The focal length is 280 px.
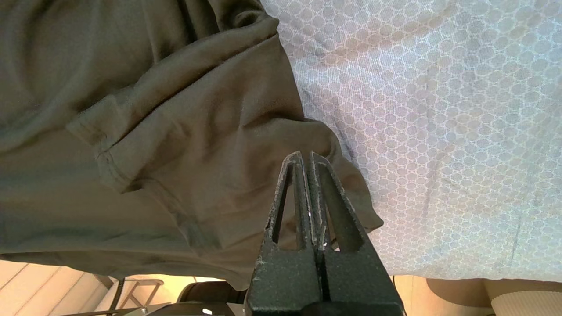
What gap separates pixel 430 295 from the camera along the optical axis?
111.8 centimetres

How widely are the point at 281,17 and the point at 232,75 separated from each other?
0.05m

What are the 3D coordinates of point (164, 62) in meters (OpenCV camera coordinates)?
(-0.066, -0.058, 0.166)

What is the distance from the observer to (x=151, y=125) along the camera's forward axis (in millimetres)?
187

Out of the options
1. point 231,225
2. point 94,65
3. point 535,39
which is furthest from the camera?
point 231,225

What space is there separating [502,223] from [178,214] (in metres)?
0.27

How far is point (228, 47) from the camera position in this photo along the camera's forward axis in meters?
0.15

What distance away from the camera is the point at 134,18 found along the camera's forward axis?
6.56 inches

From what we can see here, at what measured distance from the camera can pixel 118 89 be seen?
0.20 meters

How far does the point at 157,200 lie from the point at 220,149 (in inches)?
3.62

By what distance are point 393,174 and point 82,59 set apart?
0.23 m

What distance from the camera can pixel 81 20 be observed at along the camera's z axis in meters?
0.18

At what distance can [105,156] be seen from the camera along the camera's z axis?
208mm

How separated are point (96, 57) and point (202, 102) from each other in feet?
0.26

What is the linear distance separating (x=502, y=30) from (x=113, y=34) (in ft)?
0.72

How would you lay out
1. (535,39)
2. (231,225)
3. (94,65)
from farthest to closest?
(231,225), (94,65), (535,39)

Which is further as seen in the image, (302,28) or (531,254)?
(531,254)

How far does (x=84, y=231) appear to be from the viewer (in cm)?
29.8

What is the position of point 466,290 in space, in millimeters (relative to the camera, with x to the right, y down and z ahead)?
(710, 485, 1045)

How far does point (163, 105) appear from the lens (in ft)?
0.59

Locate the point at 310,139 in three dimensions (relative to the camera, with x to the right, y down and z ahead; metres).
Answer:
(0.020, -0.014, 0.174)

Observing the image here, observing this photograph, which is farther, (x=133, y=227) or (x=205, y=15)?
(x=133, y=227)
